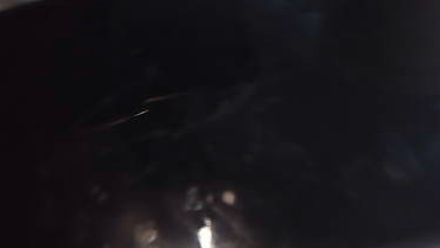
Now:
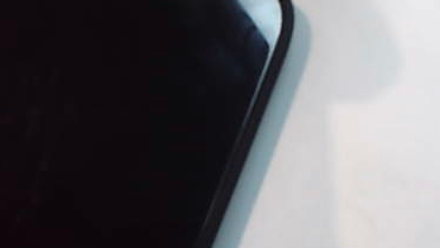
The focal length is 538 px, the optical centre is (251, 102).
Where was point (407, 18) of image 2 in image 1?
out of view
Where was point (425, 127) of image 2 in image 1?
out of view
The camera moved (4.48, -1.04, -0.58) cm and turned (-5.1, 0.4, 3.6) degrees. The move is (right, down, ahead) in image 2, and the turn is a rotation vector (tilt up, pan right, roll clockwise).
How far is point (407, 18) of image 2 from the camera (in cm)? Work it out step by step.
In image 1: out of view, so can't triangulate
Depth ≈ 12.0 cm
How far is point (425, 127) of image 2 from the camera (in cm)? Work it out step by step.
In image 1: out of view, so can't triangulate
Depth ≈ 11.0 cm
